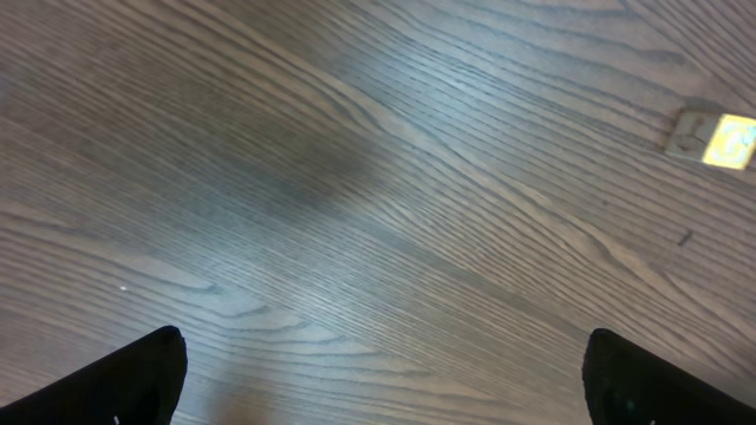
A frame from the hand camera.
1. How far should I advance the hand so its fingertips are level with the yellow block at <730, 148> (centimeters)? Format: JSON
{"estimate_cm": 15.7}
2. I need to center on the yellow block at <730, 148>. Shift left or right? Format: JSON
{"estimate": "right"}
